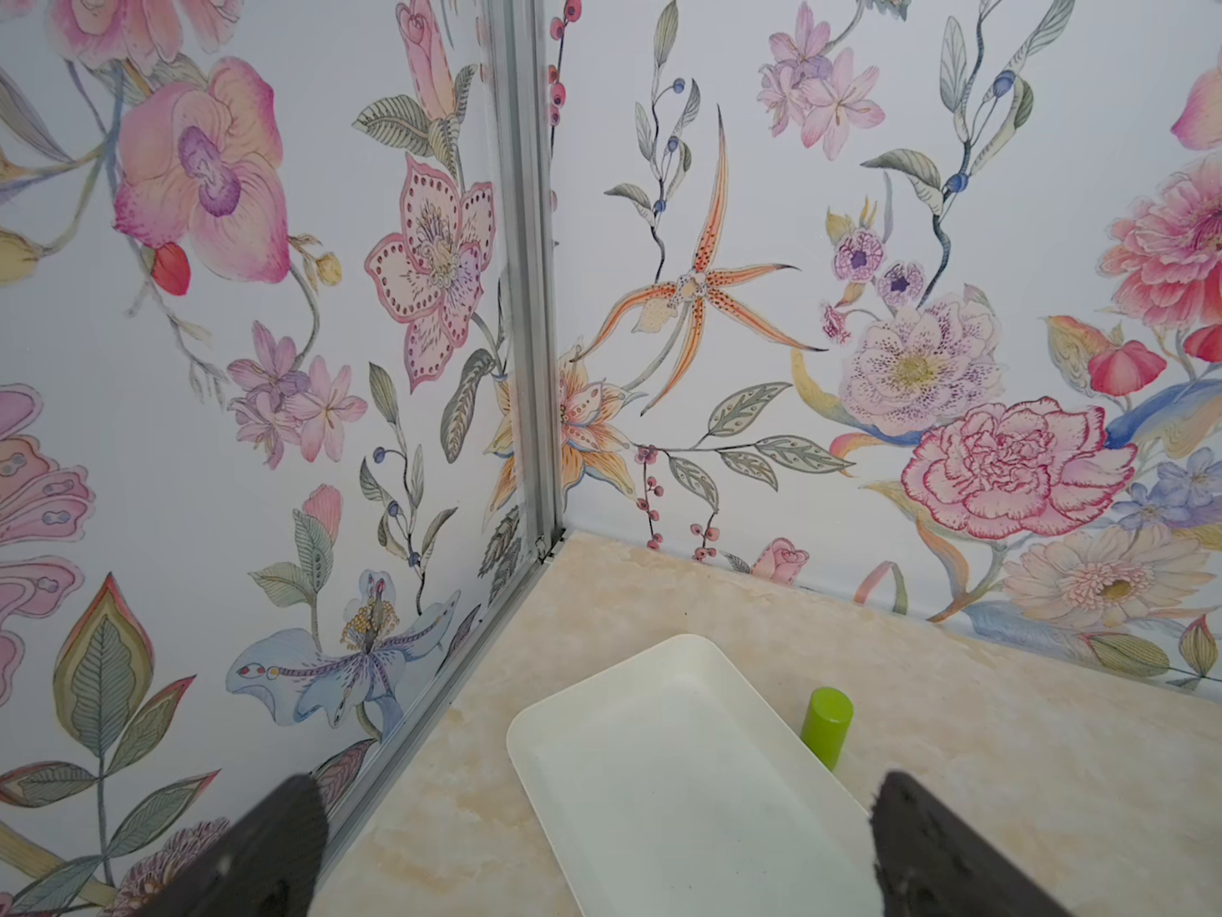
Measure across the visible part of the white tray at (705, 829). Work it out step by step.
True size ≈ 18.6 cm
Opposite edges: (583, 913), (847, 792)
Size in pixels = √((847 - 583)² + (913 - 792)²) = 290 px
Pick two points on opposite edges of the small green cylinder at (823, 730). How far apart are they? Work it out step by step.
True size ≈ 4.8 cm
Opposite edges: (815, 755), (837, 689)
Size in pixels = √((837 - 815)² + (755 - 689)²) = 70 px
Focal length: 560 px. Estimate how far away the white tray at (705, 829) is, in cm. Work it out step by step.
Depth = focal length · true size / size in pixels = 560 · 18.6 / 290 = 35.9 cm
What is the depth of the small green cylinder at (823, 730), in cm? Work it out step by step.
Depth = focal length · true size / size in pixels = 560 · 4.8 / 70 = 38.4 cm
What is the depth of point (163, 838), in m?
0.321
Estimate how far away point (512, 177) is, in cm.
49.4
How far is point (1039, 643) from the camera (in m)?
0.547
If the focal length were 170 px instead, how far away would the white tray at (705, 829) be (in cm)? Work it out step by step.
Depth = focal length · true size / size in pixels = 170 · 18.6 / 290 = 10.9 cm
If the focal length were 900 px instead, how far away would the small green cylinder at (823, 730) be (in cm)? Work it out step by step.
Depth = focal length · true size / size in pixels = 900 · 4.8 / 70 = 61.7 cm
